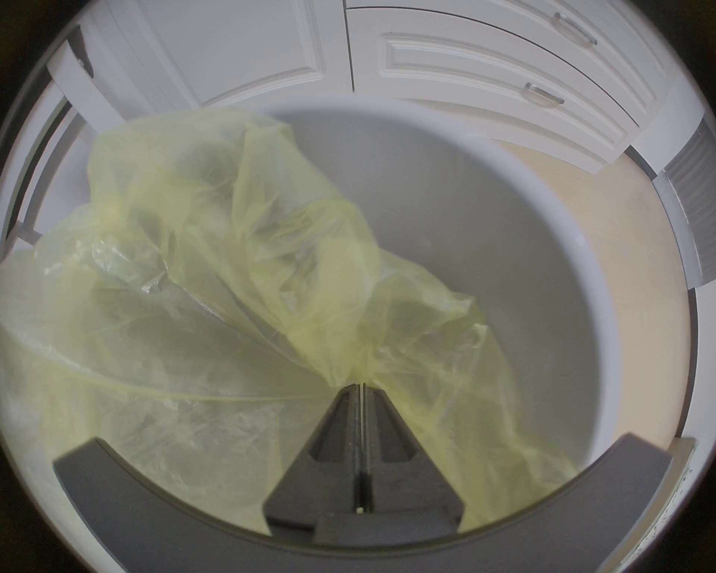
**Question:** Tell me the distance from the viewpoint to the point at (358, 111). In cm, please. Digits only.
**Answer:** 32.2

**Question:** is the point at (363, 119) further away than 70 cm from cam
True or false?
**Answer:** False

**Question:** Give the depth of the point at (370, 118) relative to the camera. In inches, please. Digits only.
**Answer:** 13.3

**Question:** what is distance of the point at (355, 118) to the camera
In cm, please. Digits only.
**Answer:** 33.2

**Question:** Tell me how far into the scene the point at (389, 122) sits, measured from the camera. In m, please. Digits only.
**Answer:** 0.343

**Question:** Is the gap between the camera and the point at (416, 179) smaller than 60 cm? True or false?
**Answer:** True

